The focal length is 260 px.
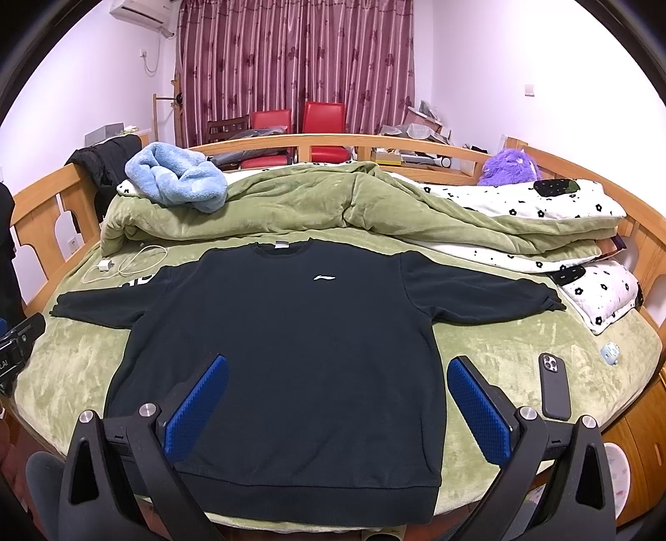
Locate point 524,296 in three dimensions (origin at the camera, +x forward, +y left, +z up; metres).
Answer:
(0.513, -0.461, -0.033)

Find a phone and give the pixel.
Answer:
(554, 384)

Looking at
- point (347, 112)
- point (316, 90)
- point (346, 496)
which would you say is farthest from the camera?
point (347, 112)

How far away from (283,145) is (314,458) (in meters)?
1.157

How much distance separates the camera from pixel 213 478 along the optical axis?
22.4 centimetres

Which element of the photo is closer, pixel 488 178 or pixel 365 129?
pixel 488 178

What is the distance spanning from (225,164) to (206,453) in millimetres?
1930

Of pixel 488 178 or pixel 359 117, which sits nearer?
pixel 488 178

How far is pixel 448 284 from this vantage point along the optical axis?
1.786 feet

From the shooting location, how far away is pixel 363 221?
0.768 m

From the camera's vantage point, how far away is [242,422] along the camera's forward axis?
0.298 m

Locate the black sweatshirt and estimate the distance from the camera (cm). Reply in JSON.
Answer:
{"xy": [287, 328], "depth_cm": 44.7}

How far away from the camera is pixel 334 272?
0.589 meters

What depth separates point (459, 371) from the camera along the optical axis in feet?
0.325

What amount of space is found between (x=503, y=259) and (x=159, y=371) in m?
0.884

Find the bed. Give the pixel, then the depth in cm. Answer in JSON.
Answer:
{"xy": [500, 353], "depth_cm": 39.8}

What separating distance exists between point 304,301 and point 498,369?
0.392m

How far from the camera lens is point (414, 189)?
788mm

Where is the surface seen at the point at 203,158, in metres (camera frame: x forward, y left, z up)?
(0.911, 0.589, 0.546)

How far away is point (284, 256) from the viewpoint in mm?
638
